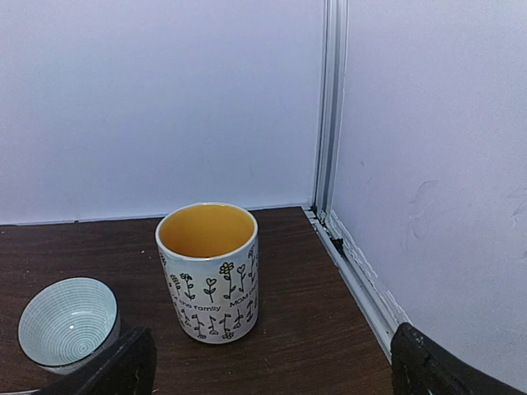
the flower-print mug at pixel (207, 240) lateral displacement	6.2 cm to the left
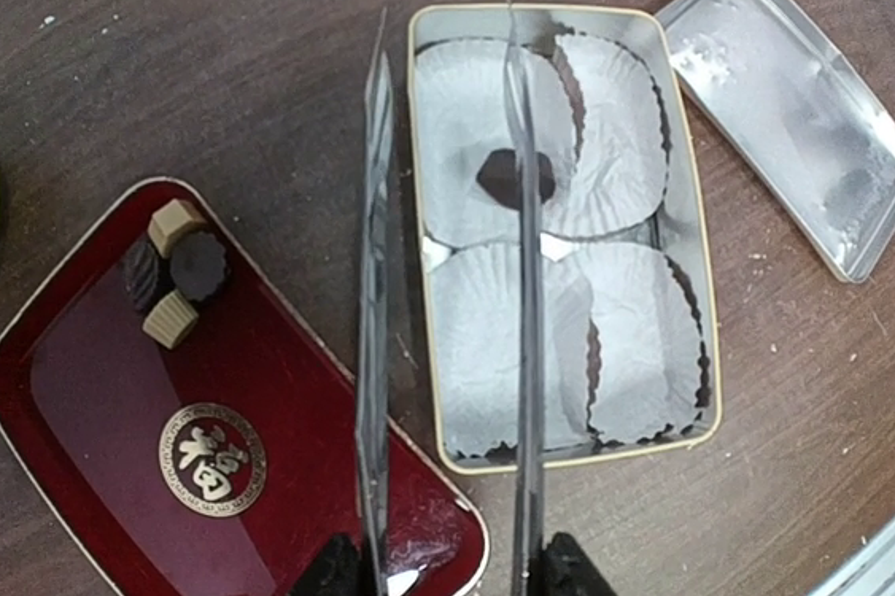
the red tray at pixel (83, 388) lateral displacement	18.6 cm to the left
